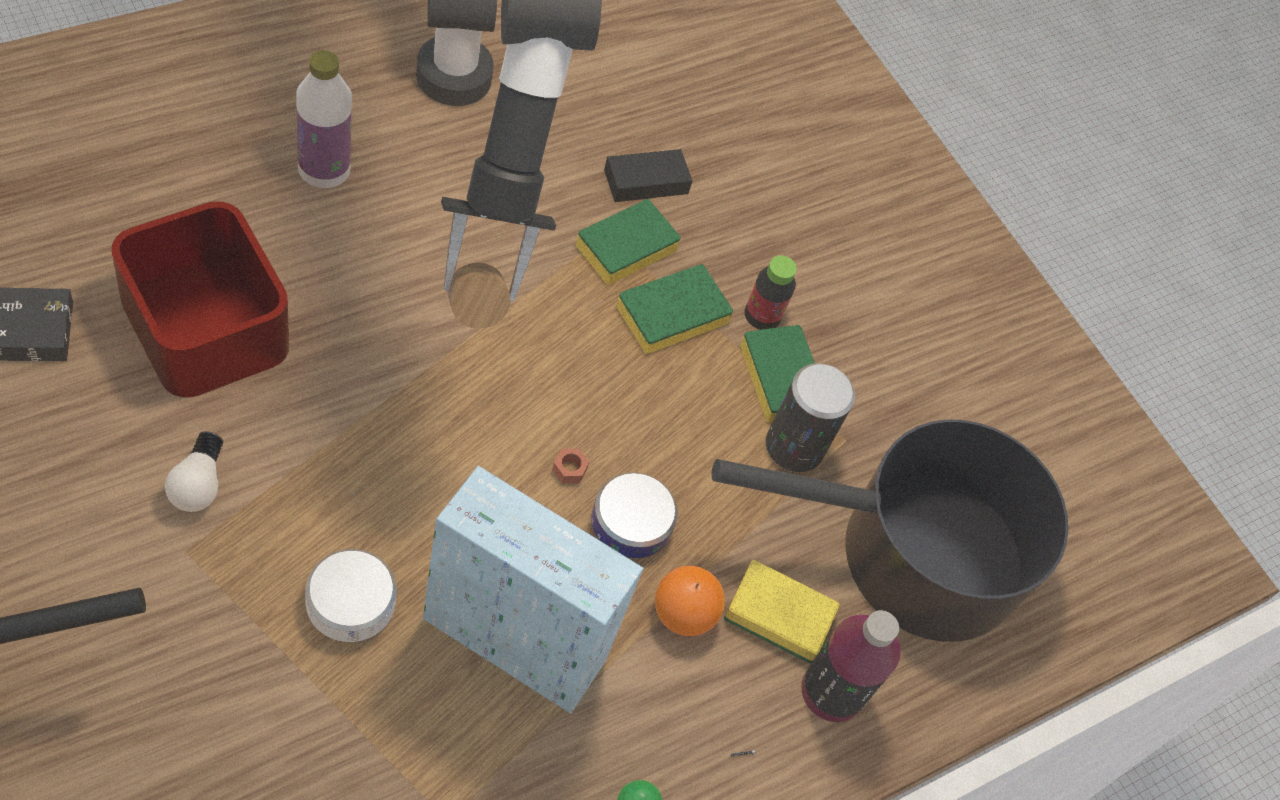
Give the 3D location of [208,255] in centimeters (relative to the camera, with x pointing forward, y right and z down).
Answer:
(165.8, -46.3, -15.5)

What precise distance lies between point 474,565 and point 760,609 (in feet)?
1.09

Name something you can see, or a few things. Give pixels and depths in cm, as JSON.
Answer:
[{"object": "bulb", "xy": [196, 475], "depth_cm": 148.1}, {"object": "bottle", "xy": [852, 666], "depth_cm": 141.6}]

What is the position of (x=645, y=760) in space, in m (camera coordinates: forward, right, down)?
(1.461, 0.005, 0.341)

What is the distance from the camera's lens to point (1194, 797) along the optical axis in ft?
7.55

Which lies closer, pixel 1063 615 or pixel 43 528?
pixel 43 528

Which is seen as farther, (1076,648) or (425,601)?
(1076,648)

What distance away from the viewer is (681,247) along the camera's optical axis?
70.41 inches

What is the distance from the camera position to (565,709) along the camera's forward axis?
4.825ft

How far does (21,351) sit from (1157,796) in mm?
1697

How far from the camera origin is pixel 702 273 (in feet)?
5.71

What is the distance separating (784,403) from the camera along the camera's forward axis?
5.232ft

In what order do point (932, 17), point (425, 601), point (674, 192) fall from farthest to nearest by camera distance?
point (932, 17) → point (674, 192) → point (425, 601)

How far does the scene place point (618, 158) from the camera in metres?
1.81

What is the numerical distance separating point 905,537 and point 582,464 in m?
0.35

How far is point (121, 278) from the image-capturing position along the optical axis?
154.8cm

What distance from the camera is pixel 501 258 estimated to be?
5.695 feet

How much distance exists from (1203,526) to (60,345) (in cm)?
123.2
